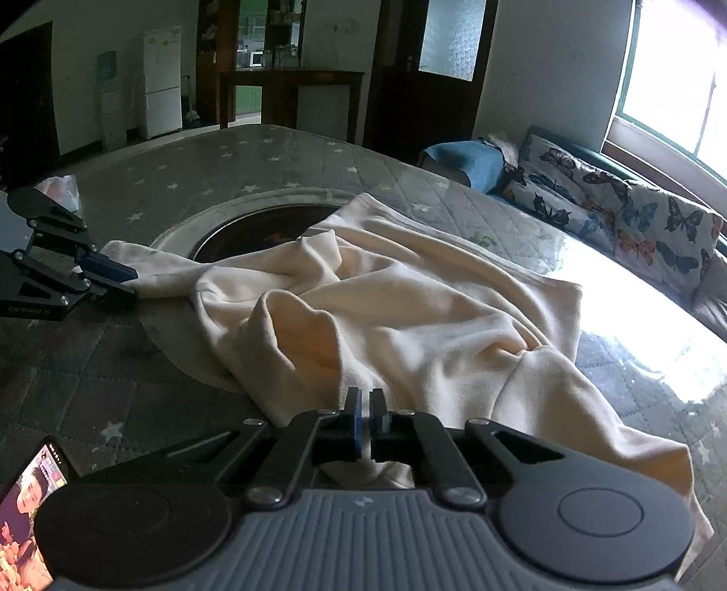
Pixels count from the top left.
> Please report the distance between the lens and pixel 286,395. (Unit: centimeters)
17.9
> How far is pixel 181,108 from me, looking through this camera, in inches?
122.8
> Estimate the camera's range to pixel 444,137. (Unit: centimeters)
210.5
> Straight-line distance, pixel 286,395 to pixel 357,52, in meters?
2.710
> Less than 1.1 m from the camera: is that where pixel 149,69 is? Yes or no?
no
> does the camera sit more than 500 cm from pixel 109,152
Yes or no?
no
